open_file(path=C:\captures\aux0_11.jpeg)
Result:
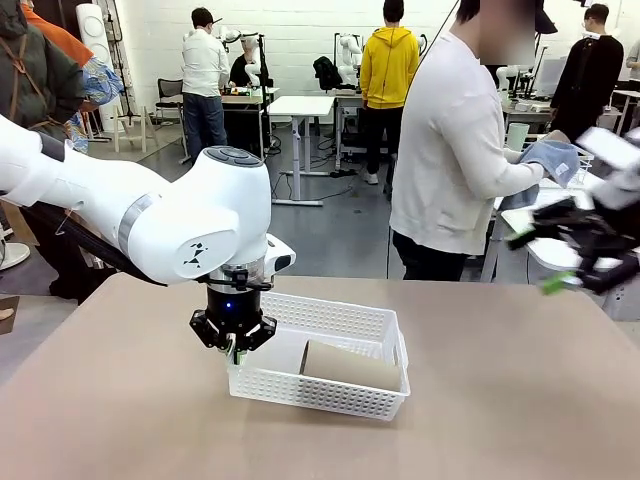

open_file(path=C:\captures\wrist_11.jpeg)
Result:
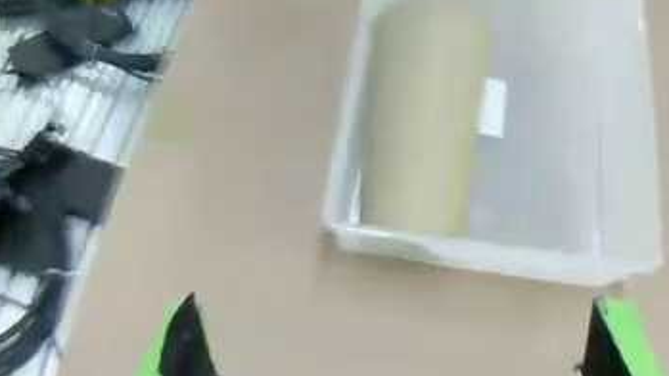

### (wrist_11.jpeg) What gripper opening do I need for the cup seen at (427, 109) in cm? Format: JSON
{"result_cm": 7.0}

